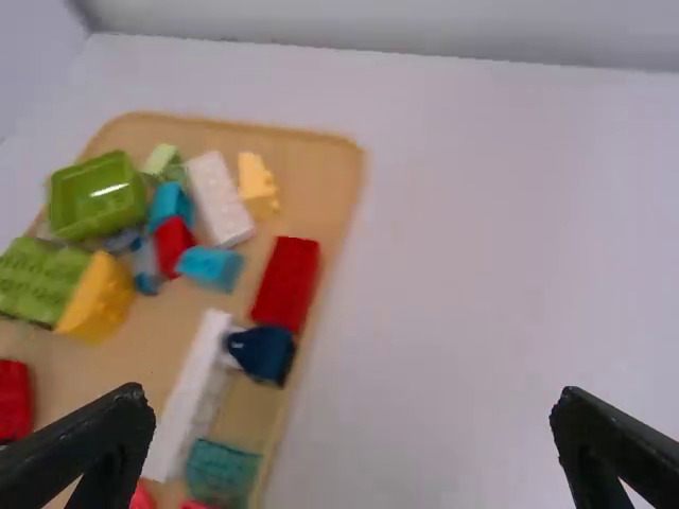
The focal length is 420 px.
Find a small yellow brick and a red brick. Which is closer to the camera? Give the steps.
Small yellow brick: pixel (258, 183), depth ≈ 31.3 cm
Red brick: pixel (286, 282), depth ≈ 27.8 cm
Depths: 27.8 < 31.3
Answer: red brick
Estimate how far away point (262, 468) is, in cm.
24.4
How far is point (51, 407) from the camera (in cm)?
28.3
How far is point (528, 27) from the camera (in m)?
0.380
